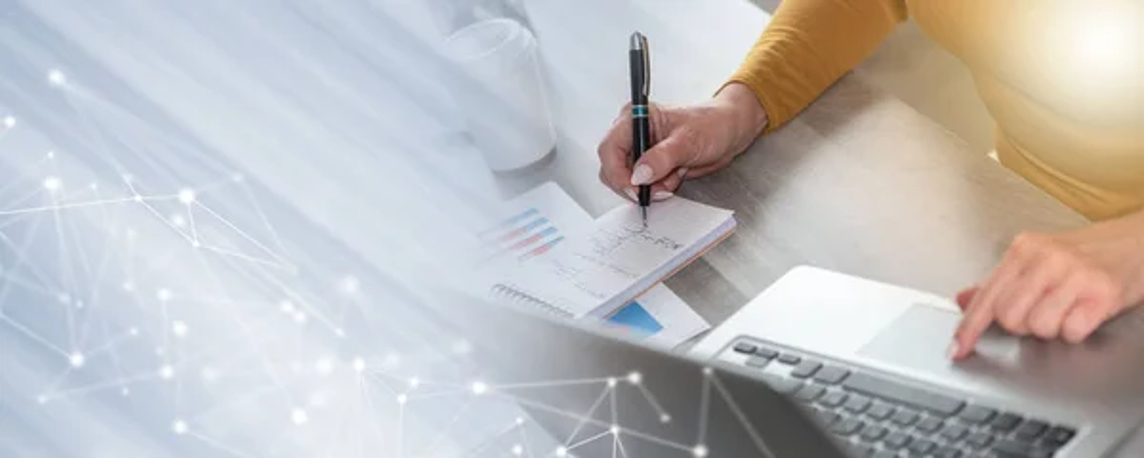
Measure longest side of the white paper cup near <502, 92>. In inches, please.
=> 4.4 inches.
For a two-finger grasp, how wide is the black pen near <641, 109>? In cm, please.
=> 1.1 centimeters.
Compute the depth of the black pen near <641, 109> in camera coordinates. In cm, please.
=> 120.4 centimeters.
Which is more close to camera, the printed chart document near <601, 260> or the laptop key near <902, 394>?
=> The laptop key.
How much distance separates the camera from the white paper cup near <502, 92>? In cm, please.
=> 121.3 centimeters.
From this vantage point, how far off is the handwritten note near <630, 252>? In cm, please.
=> 114.5 centimeters.
